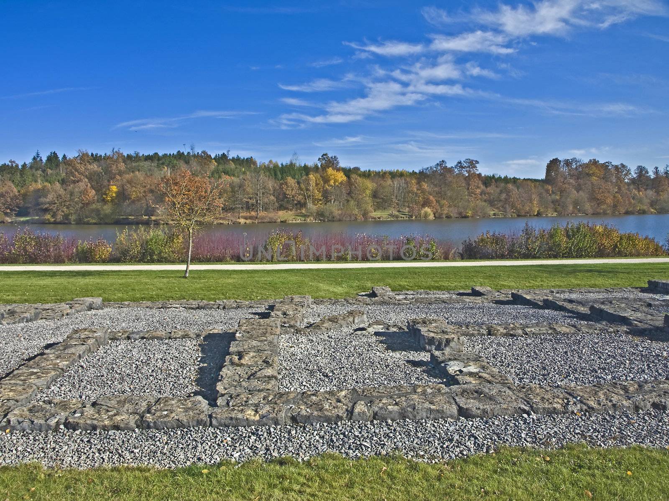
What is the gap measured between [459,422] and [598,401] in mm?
1339

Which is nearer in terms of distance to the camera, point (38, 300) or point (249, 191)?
point (38, 300)

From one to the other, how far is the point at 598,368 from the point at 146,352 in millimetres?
5594

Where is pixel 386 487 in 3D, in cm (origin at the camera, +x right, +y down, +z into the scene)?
(35, 159, 316)

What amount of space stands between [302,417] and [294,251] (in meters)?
15.6

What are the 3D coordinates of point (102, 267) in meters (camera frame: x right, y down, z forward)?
(-7.95, 0.59, 16.16)

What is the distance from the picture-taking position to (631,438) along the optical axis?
3.77 m

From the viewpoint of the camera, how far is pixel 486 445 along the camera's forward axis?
3666 mm

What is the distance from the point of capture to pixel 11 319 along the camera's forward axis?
812 cm

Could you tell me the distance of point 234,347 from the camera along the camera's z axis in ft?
18.9

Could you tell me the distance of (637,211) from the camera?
6756 cm

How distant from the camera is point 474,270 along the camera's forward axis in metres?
15.0

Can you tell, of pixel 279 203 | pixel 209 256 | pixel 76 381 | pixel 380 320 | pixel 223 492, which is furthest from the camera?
pixel 279 203

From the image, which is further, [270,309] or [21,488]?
[270,309]

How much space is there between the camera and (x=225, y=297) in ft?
35.4

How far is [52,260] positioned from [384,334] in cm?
1690

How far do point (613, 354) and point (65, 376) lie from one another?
659 centimetres

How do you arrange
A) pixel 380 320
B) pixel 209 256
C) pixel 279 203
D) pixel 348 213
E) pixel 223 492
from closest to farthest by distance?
pixel 223 492, pixel 380 320, pixel 209 256, pixel 348 213, pixel 279 203

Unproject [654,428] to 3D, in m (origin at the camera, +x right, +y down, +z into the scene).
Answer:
(2.65, 1.48, 3.92)

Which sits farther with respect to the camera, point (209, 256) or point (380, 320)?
point (209, 256)

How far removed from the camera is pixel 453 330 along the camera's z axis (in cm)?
660

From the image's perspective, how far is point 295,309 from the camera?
8281mm

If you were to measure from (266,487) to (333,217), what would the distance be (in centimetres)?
5002
